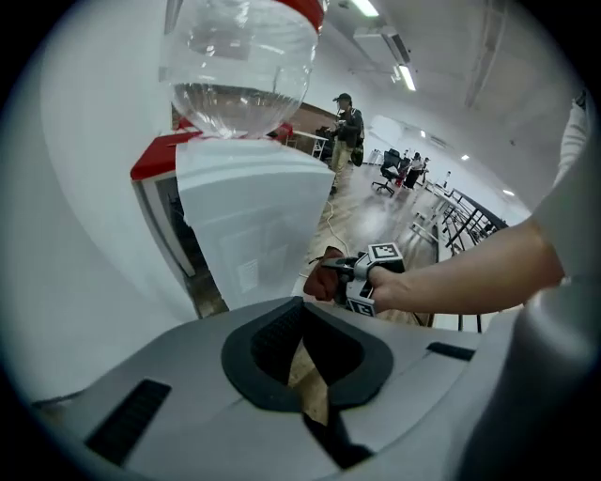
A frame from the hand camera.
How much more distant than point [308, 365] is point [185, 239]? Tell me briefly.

16.4 inches, approximately.

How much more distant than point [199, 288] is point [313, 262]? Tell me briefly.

16.3 inches, approximately.

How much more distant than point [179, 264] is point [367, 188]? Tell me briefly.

94.8 inches, approximately.

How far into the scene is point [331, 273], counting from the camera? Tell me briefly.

Around 13.1 inches.

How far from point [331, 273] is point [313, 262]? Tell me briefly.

Straight line: 33.7 inches.

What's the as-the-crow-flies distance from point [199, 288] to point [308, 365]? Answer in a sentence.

That's roughly 30.9 inches.

